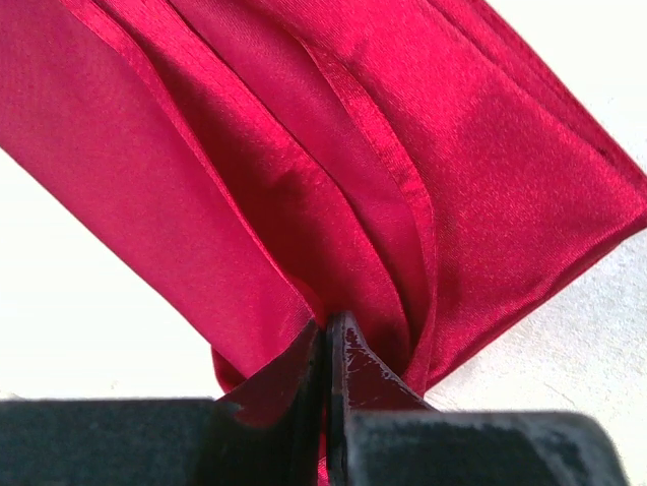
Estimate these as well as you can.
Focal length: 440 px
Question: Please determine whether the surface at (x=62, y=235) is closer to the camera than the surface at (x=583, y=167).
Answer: No

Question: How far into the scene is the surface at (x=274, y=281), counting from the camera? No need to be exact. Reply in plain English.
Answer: 0.16m.

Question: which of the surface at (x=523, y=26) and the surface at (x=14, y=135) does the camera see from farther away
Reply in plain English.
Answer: The surface at (x=14, y=135) is farther.

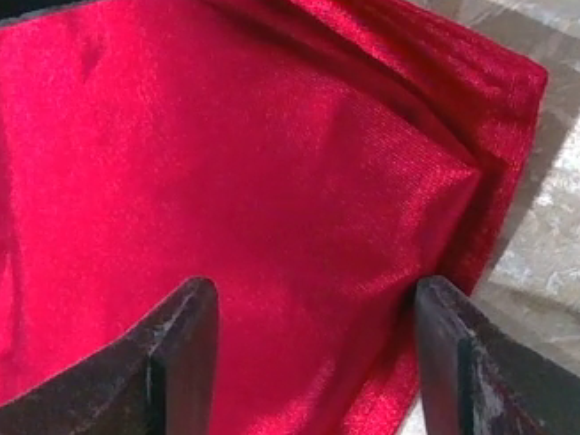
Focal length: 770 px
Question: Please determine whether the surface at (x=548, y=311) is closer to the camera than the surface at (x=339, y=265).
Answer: Yes

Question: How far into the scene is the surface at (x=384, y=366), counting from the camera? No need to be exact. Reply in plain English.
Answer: 0.16m.

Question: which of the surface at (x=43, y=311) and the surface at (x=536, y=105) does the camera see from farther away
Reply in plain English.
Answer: The surface at (x=43, y=311) is farther.

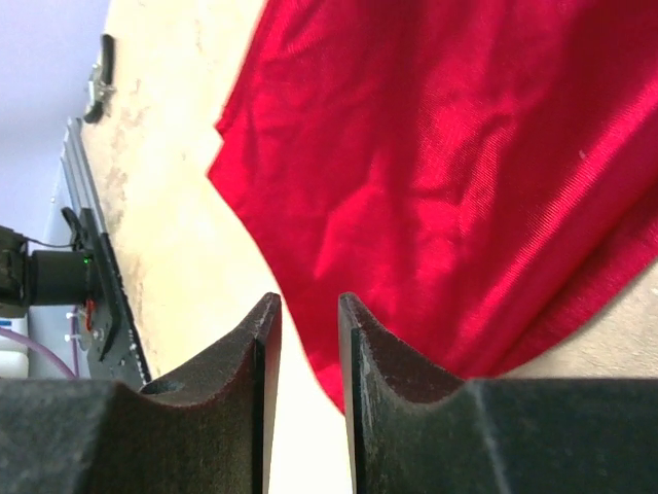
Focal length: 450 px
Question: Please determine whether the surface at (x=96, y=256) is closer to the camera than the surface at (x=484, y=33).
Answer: No

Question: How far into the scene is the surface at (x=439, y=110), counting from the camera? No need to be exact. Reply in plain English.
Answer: 0.18m.

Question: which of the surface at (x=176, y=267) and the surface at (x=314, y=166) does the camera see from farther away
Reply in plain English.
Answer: The surface at (x=176, y=267) is farther.

